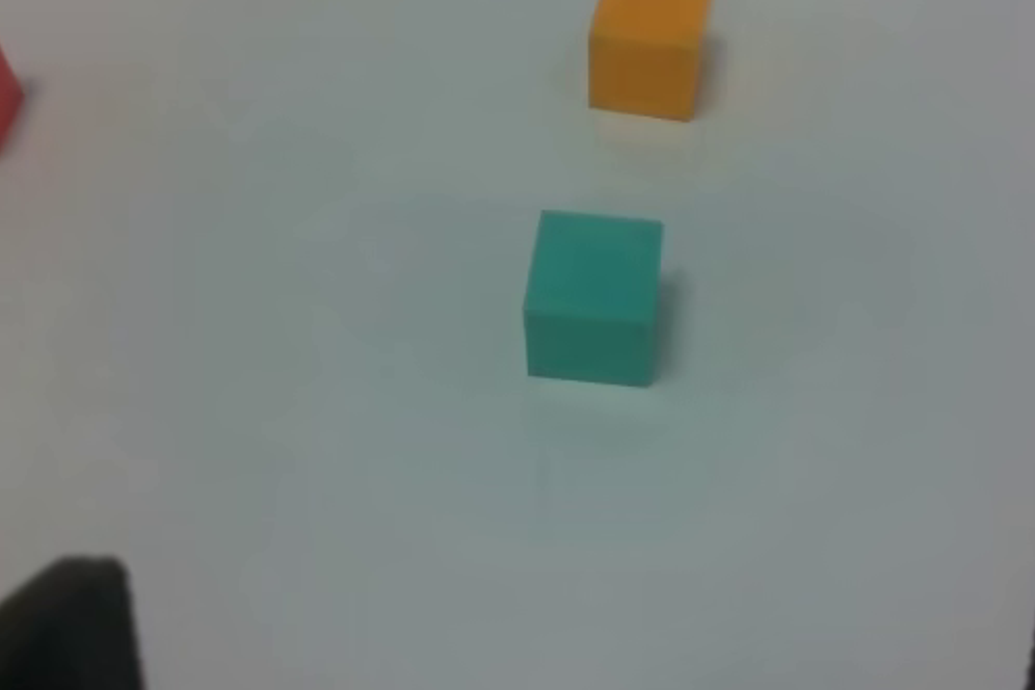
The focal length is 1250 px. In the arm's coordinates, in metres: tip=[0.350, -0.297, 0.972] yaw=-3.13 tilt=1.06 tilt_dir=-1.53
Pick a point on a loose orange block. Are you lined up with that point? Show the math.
Loose orange block: at (651, 38)
Spot straight below the gripper: below the image
Offset right in the image ≈ 0.032 m
Offset up in the image ≈ 0.309 m
Image right, in the arm's axes = (cos(yaw), sin(yaw)) = (cos(-3.13), sin(-3.13)) = (-1.000, -0.012)
Image up, in the arm's axes = (-sin(yaw), cos(yaw)) = (0.012, -1.000)
Move = offset right × image right + offset up × image up = 0.032 × (-1.000, -0.012) + 0.309 × (0.012, -1.000) = (-0.028, -0.309) m
Goal = tip + move = (0.350, -0.297) + (-0.028, -0.309) = (0.322, -0.606) m
Distance to move = √((-0.028)² + (-0.309)²) = 0.310 m
Lined up (within 0.02 m)? 0.310 ≥ 0.02, so no
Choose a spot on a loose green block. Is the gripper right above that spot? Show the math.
Loose green block: at (593, 300)
Spot straight below the gripper: below the image
Offset right in the image ≈ 0.006 m
Offset up in the image ≈ 0.191 m
Image right, in the arm's axes = (cos(yaw), sin(yaw)) = (cos(-3.13), sin(-3.13)) = (-1.000, -0.012)
Image up, in the arm's axes = (-sin(yaw), cos(yaw)) = (0.012, -1.000)
Move = offset right × image right + offset up × image up = 0.006 × (-1.000, -0.012) + 0.191 × (0.012, -1.000) = (-0.004, -0.191) m
Goal = tip + move = (0.350, -0.297) + (-0.004, -0.191) = (0.346, -0.488) m
Distance to move = √((-0.004)² + (-0.191)²) = 0.191 m
Lined up (within 0.02 m)? 0.191 ≥ 0.02, so no
